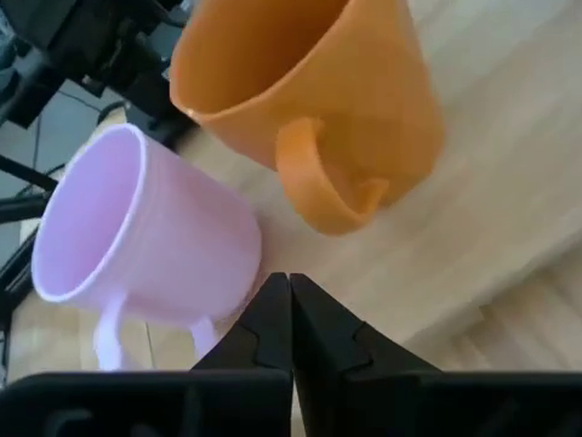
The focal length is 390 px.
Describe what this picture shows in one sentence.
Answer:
An orange mug and a lilac mug are on a light wooden surface, with black gripper parts in front and dark equipment behind.
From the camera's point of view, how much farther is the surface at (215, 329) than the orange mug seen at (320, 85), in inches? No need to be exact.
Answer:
About 3 inches further away.
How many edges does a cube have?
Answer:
Twelve edges
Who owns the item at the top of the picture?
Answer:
Can't tell from the photo
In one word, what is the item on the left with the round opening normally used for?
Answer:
Drinking
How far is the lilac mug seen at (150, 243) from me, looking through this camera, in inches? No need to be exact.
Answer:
Approximately 6 inches.
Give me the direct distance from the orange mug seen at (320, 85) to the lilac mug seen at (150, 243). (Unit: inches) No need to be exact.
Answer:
Best guess: 4 inches.
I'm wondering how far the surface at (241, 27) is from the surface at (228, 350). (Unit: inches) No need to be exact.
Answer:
It comes to 6 inches.
